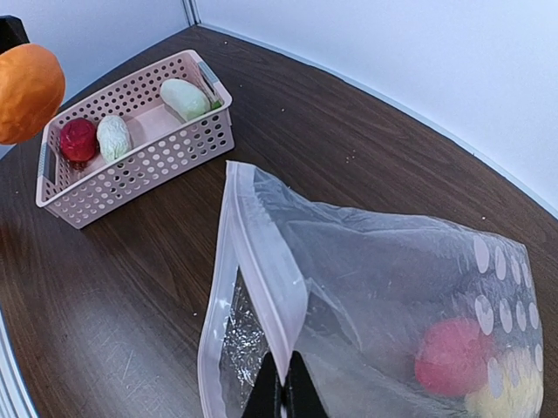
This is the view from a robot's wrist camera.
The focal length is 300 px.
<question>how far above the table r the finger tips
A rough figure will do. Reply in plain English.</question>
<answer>The tips are 20 cm up.</answer>
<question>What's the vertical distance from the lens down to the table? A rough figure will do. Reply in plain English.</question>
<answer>The camera is at 31 cm.</answer>
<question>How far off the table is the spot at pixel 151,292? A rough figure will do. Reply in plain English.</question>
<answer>Its height is 0 cm.</answer>
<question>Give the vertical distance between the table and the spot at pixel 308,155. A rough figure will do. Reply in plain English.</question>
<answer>It's 0 cm up.</answer>
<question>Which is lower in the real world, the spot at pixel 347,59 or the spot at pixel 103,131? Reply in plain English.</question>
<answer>It's the spot at pixel 347,59.</answer>
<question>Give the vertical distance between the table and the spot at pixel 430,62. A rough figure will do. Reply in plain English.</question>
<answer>It's 9 cm up.</answer>
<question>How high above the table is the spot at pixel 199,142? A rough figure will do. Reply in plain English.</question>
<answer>Its height is 4 cm.</answer>
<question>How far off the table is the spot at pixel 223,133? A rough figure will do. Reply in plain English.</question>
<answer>Its height is 4 cm.</answer>
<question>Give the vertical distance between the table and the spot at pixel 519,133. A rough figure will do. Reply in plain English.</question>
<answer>Its height is 6 cm.</answer>
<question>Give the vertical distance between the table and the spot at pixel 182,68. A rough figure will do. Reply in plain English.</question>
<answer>Its height is 6 cm.</answer>
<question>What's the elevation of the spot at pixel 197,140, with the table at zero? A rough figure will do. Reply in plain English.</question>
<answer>It's 5 cm up.</answer>
